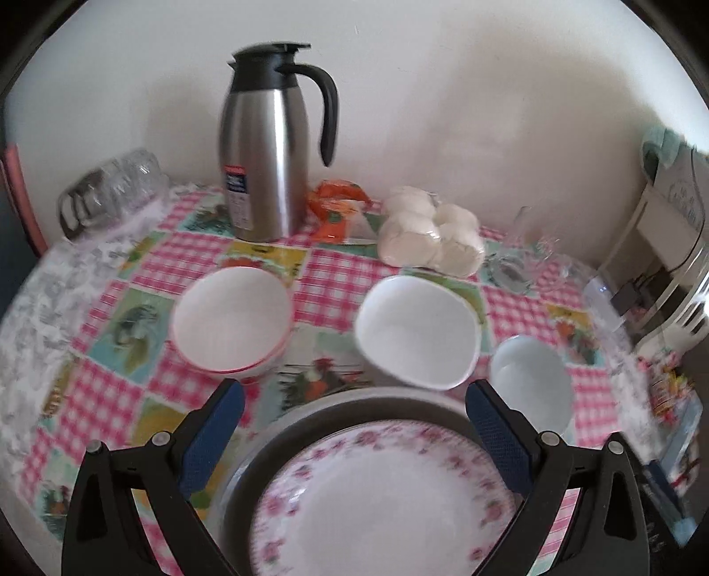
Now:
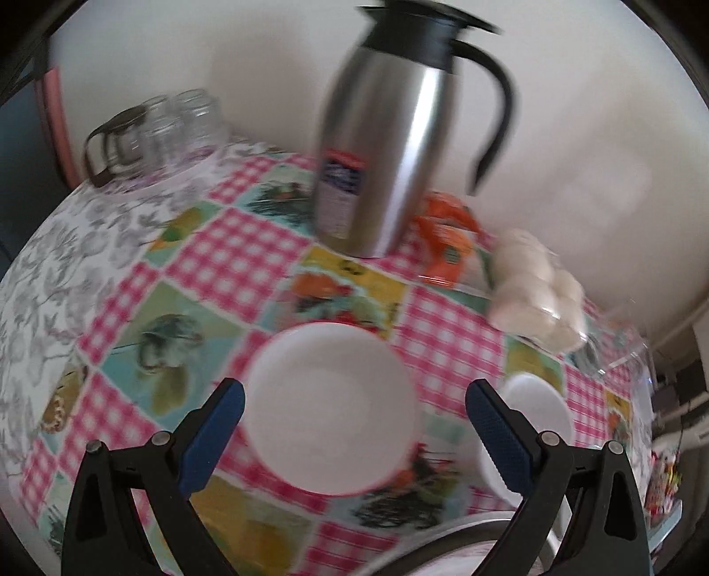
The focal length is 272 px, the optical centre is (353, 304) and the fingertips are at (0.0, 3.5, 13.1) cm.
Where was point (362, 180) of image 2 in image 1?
[247, 180]
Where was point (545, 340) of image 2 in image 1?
[442, 263]
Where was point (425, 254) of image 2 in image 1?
[318, 226]
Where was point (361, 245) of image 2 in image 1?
[267, 231]
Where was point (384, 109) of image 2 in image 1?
[252, 130]
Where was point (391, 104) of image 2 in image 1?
[255, 125]
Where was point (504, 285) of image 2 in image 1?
[383, 226]
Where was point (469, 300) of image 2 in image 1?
[363, 249]
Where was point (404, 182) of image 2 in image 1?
[281, 175]
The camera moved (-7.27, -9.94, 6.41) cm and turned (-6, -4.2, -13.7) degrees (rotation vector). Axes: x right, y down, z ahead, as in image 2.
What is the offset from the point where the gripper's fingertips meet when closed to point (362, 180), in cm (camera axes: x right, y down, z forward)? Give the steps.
Same point in image 1: (247, 180)
Lens distortion: too large to triangulate
Estimated depth ≈ 22.0 cm
Right of the camera ≈ 0.8 cm
Down from the camera ≈ -10.8 cm
Offset = (right, down, depth) − fingertips = (0.8, -10.8, 22.0) − (0.0, 3.5, 13.1) = (0.8, -14.3, 8.9) cm
Between the fingers? no
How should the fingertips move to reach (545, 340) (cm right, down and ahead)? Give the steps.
Same point in image 1: (442, 263)
Lens distortion: too large to triangulate
Estimated depth ≈ 26.8 cm
Right of the camera ≈ 23.2 cm
Down from the camera ≈ 4.3 cm
Offset = (right, down, depth) − fingertips = (23.2, 4.3, 26.8) − (0.0, 3.5, 13.1) = (23.2, 0.8, 13.7) cm
Between the fingers? no
